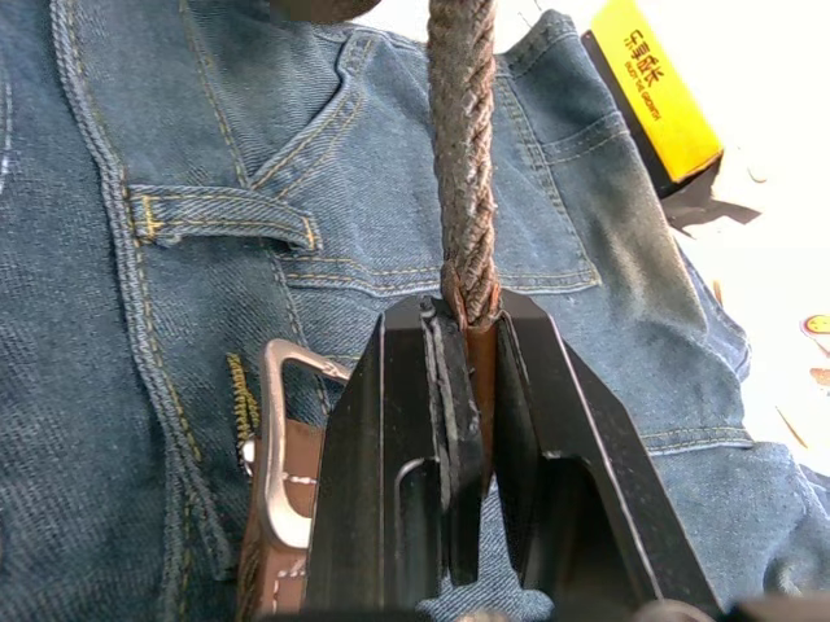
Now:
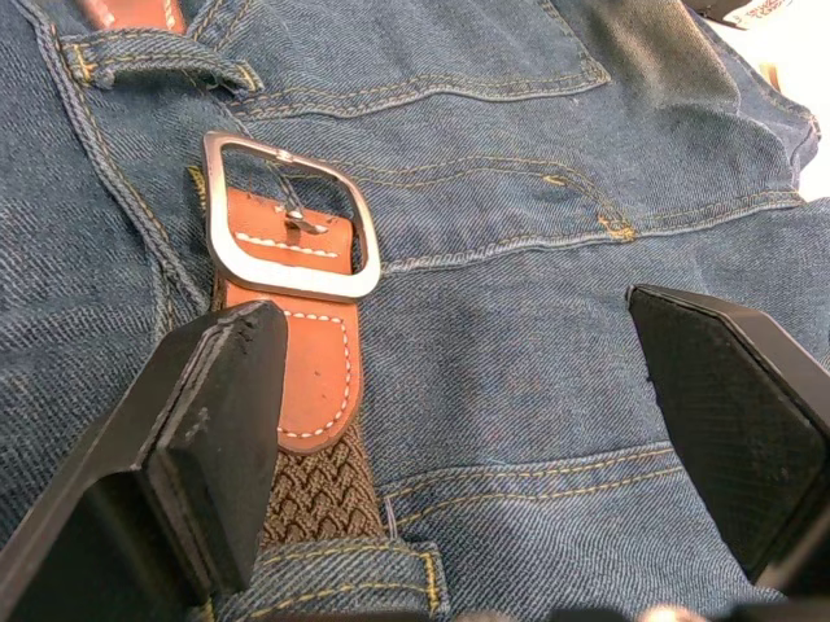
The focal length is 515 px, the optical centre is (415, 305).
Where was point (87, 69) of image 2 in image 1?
[153, 227]
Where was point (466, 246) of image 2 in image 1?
hidden
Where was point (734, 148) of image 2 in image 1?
[700, 376]
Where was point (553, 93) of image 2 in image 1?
[555, 291]
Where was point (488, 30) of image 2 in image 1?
[508, 220]
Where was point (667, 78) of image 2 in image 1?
[650, 295]
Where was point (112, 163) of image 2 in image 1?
[153, 343]
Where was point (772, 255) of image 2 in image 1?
[726, 495]
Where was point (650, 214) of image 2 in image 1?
hidden
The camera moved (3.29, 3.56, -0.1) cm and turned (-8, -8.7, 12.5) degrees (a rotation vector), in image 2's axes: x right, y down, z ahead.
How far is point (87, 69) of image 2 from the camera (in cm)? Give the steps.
Match in image 1: (153, 227)
Lens distortion: small
With the camera's turn undone = (153, 227) rotated by (8, 8.7, -12.5) degrees = (222, 208)
Disparity in y = 208 − 69 = 139 px
Pixels from centre = 208 − 305 = -97 px
Depth = (focal length × move down − pixels from centre × move ahead) / disparity = (515 × 3.56 − (-97) × (-0.1)) / 139 = (1833.4 − 9.7) / 139 = 1823.7 / 139 = 13.1 cm
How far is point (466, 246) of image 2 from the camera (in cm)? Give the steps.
Match in image 1: hidden, so can't triangulate
Estimated depth ≈ 15.1 cm
